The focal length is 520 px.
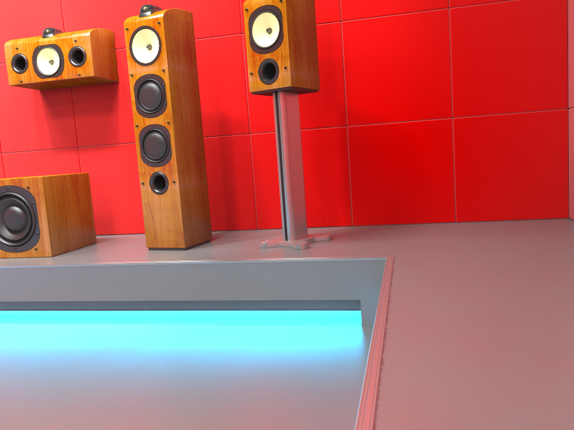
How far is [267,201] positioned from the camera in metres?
2.71

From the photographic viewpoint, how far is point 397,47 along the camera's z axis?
8.11 feet

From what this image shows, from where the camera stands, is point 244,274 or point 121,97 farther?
point 121,97

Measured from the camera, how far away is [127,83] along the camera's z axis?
2800mm

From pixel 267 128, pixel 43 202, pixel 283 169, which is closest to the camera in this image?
pixel 283 169

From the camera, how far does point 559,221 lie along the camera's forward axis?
2.33 m

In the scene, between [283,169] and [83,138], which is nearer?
[283,169]

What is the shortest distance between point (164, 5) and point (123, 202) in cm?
107

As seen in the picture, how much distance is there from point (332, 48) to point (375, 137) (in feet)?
1.58

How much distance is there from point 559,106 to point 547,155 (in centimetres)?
22

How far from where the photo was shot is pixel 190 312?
220cm

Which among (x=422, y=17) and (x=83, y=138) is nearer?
(x=422, y=17)

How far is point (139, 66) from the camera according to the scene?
2220mm

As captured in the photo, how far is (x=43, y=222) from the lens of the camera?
2.31 m

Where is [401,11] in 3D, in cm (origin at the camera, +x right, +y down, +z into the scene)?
(54, -96, 245)

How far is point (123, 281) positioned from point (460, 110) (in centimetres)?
168

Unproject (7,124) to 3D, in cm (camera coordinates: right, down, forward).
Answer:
(-160, -52, 300)

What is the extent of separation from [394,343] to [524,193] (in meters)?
1.71

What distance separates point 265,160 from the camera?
2684mm

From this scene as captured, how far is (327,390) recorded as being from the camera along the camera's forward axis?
139 centimetres

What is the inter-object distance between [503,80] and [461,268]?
1.21m

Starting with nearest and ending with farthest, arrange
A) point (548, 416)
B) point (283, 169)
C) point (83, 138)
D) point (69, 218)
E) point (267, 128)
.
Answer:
1. point (548, 416)
2. point (283, 169)
3. point (69, 218)
4. point (267, 128)
5. point (83, 138)

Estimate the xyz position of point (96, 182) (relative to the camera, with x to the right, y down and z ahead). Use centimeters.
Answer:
(-106, -18, 292)
